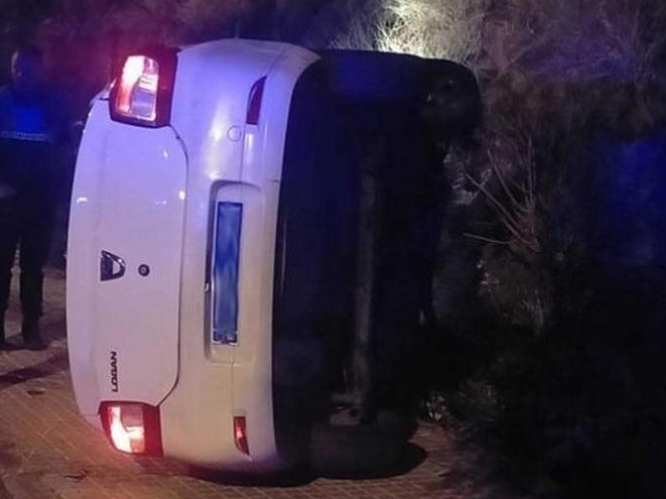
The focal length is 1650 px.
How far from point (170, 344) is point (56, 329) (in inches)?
150

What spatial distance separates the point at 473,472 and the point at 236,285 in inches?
59.4

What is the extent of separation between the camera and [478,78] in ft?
29.9

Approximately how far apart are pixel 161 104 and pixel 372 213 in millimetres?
1034

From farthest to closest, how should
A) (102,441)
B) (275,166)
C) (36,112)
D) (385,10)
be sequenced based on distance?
(385,10) → (36,112) → (102,441) → (275,166)

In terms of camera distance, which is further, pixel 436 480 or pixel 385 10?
pixel 385 10

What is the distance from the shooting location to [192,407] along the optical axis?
6.22m

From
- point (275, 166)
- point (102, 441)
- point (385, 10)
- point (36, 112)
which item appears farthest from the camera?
point (385, 10)

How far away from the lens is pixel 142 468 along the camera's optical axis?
23.1ft

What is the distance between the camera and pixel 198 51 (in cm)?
640

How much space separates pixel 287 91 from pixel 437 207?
55.7 inches

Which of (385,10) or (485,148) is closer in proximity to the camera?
(485,148)

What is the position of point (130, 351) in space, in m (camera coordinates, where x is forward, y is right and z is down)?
(6.22, -0.76, 0.39)

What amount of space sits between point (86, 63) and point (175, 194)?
748cm

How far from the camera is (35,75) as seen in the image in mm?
8919

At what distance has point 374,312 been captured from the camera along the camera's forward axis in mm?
6683

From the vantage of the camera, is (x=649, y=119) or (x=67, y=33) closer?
(x=649, y=119)

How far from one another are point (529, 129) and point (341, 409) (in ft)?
6.78

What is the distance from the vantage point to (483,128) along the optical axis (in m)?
7.92

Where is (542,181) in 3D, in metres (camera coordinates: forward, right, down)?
(7.76, 0.99, -0.32)

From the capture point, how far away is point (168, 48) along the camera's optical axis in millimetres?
6439

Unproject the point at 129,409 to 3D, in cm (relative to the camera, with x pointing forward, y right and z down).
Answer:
(630, -78, 61)

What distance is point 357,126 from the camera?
22.2 feet
